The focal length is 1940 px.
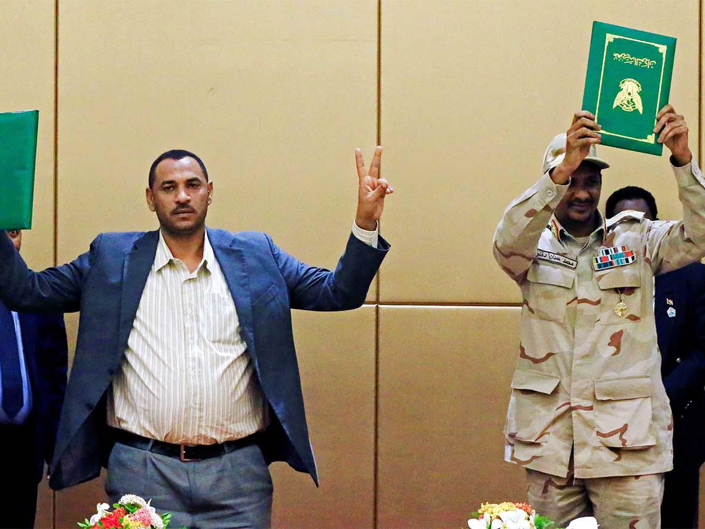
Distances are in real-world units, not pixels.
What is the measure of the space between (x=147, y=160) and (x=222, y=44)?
25.9 inches

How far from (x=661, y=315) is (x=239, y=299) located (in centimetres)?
229

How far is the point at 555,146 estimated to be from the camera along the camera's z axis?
6.83 m

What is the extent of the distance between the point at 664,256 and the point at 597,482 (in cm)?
82

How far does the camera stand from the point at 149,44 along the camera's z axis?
9.31 m

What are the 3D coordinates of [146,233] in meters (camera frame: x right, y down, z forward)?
(-0.72, -0.11, 6.81)

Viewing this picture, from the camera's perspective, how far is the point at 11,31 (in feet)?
30.6

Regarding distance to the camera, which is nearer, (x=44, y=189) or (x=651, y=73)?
(x=651, y=73)

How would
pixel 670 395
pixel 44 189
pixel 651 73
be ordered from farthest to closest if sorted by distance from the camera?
pixel 44 189
pixel 670 395
pixel 651 73

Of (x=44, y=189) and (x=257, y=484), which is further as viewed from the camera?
(x=44, y=189)

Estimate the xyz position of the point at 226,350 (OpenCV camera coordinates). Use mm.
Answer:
(-421, 286, 6486)

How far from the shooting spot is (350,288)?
6.54 metres

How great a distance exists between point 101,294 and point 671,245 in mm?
1940

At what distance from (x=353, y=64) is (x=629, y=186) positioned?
1435mm

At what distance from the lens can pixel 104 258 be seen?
6710mm

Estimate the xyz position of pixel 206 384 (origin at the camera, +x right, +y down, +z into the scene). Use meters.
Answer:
(-0.48, 0.39, 6.39)

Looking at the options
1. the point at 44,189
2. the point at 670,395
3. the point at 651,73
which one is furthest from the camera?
the point at 44,189

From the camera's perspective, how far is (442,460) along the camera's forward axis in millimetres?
9206

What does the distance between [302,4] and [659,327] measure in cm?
246

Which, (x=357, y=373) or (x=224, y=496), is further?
(x=357, y=373)

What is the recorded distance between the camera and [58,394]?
8024 millimetres

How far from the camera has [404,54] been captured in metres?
9.21

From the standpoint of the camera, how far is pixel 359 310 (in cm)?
921
